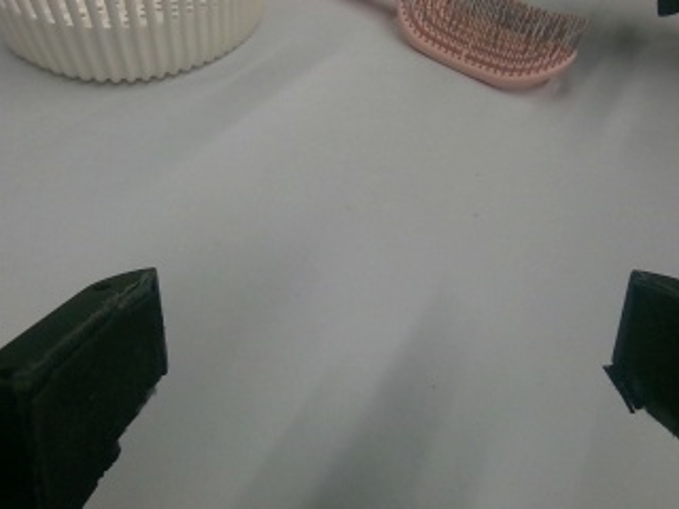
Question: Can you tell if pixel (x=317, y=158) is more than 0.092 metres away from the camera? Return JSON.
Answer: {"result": true}

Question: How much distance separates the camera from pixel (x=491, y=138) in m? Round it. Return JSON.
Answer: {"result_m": 0.25}

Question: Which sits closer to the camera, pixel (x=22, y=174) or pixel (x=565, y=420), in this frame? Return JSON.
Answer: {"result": "pixel (x=565, y=420)"}

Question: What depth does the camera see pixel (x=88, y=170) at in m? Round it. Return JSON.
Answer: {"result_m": 0.20}

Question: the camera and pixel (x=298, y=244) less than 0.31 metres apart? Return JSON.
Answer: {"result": true}

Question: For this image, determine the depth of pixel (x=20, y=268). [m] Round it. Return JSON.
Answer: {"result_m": 0.17}

